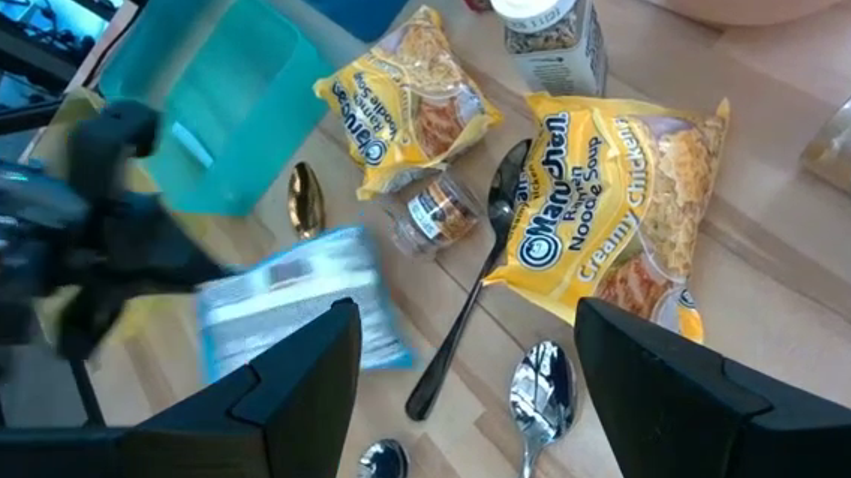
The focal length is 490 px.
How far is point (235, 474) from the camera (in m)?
0.052
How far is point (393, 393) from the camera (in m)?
0.350
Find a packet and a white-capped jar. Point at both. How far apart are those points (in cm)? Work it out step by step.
Packet: pixel (417, 113), depth ≈ 33.8 cm
White-capped jar: pixel (544, 8), depth ≈ 23.9 cm
Difference across the image ≈ 7.1 cm
Depth difference = 33.8 - 23.9 = 9.9 cm
Distance = sqrt(difference across the image^2 + depth difference^2) = sqrt(7.1^2 + 9.9^2) = 12.2 cm
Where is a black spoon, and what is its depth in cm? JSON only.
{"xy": [421, 402], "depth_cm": 33.5}
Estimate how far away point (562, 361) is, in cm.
27.6
